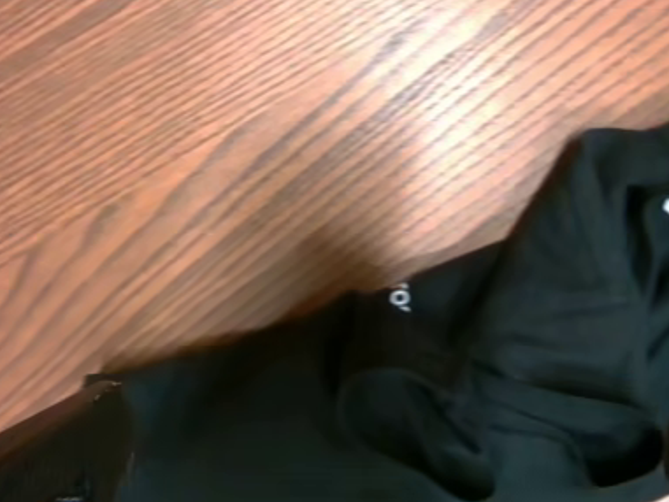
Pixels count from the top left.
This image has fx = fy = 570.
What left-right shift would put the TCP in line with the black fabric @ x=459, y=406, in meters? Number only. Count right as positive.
0.028
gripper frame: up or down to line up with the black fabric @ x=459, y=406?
down
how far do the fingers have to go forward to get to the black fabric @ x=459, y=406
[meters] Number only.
0.142
